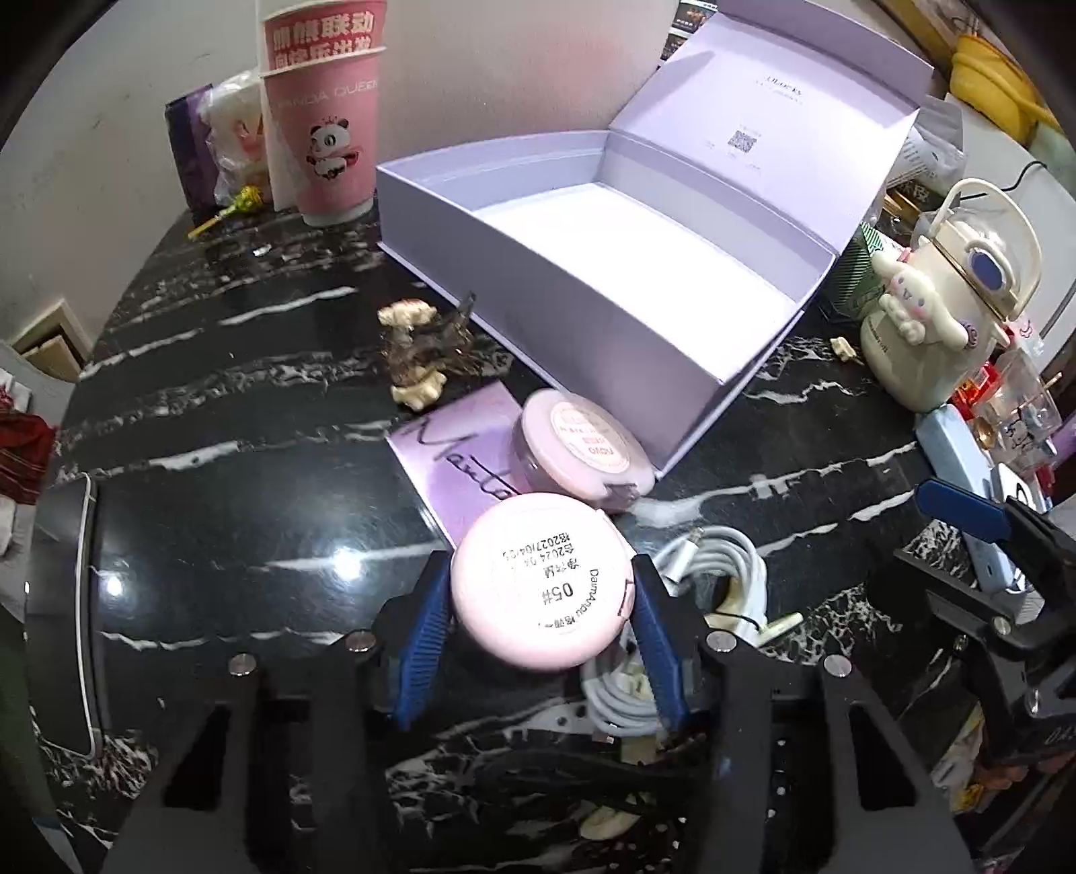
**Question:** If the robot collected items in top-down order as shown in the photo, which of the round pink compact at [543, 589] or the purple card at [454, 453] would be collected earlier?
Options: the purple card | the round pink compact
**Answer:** the purple card

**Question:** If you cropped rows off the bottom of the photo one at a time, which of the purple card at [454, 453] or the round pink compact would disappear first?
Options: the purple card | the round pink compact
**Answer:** the round pink compact

